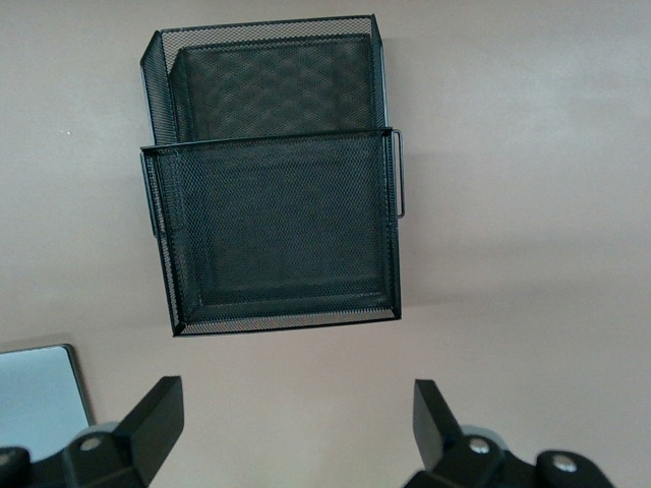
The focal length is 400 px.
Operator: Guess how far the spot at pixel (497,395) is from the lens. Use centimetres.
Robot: 60.5 cm from the camera.
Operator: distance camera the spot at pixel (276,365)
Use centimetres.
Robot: It's about 59.0 cm away.
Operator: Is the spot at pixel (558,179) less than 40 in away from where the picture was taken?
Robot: Yes.
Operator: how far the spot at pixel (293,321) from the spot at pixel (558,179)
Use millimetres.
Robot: Around 416 mm.
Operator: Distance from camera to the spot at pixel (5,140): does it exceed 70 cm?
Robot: No.
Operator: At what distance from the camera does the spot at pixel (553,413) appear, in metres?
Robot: Approximately 0.612 m.
